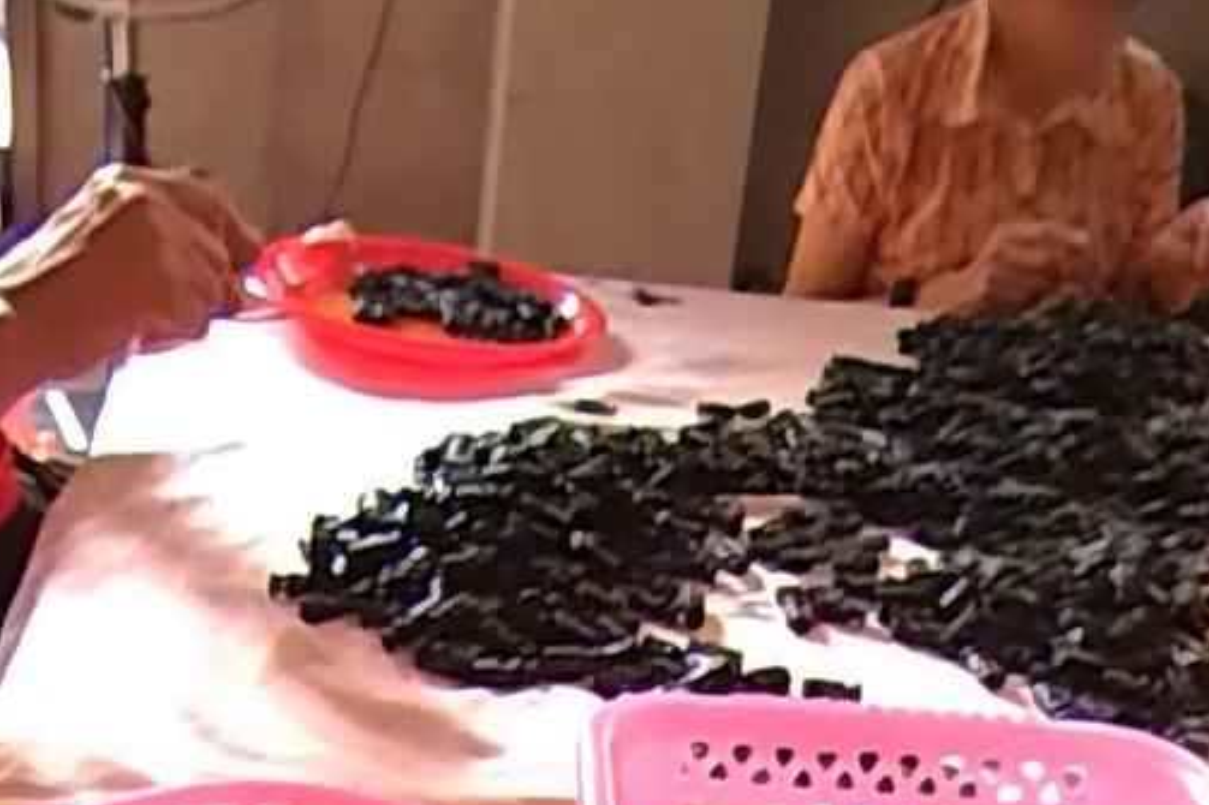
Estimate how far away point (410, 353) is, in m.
1.103
